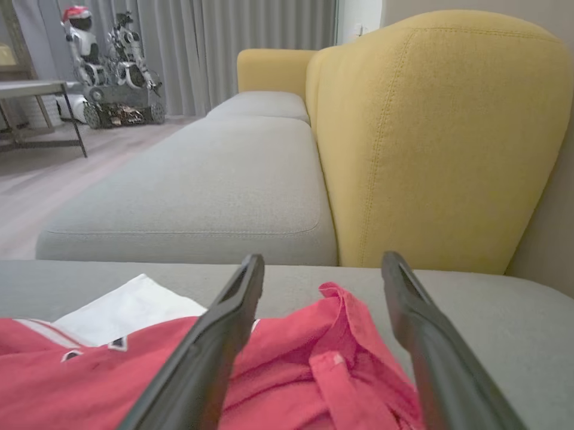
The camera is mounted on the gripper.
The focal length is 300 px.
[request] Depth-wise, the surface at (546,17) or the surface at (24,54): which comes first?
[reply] The surface at (546,17)
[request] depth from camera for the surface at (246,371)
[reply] ~19.4 cm
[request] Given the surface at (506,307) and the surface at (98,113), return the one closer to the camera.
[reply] The surface at (506,307)
